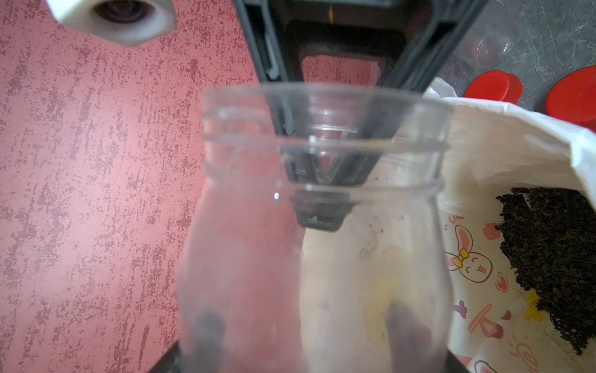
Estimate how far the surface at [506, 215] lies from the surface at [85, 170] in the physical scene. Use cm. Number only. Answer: 63
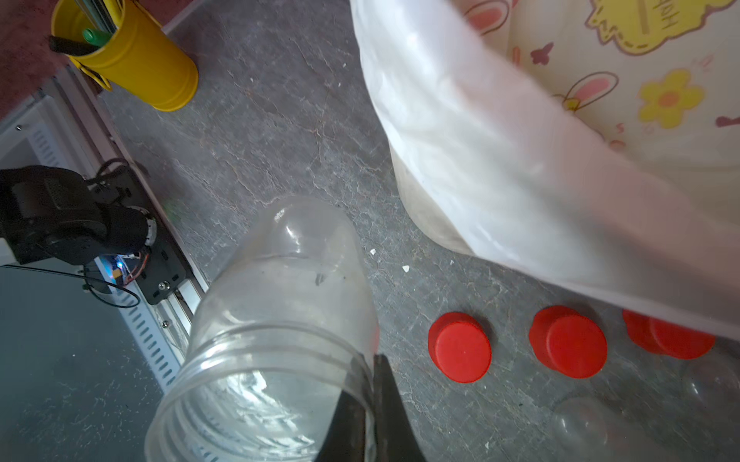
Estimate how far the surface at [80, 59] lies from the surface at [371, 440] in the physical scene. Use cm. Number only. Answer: 46
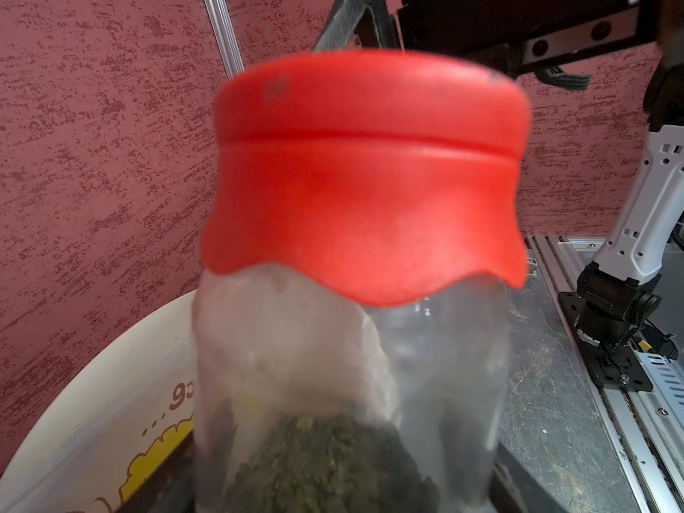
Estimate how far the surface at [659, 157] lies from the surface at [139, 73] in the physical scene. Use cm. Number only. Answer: 77
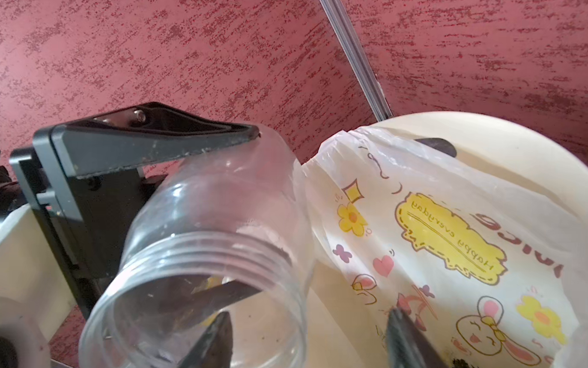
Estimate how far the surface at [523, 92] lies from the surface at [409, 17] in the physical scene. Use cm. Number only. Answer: 23
